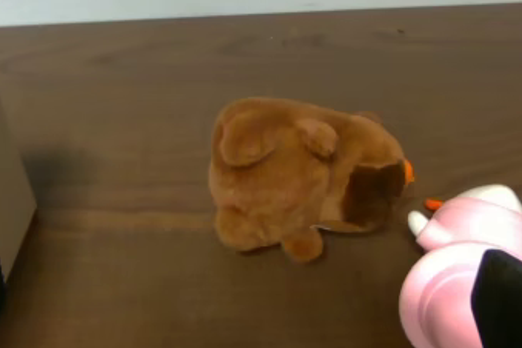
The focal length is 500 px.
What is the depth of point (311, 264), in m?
0.292
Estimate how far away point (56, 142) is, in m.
0.404
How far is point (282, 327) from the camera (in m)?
0.259
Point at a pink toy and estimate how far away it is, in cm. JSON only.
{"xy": [479, 222], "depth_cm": 25.5}
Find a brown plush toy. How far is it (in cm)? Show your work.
Position in the image: (308, 171)
Edge pixels: (210, 167), (393, 197)
Size in the image = sqrt((393 - 210)^2 + (197 - 167)^2) = 185 px
True size ≈ 10.6 cm
Distance = focal length * true size / size in the image = 500 * 10.6 / 185 = 28.6 cm
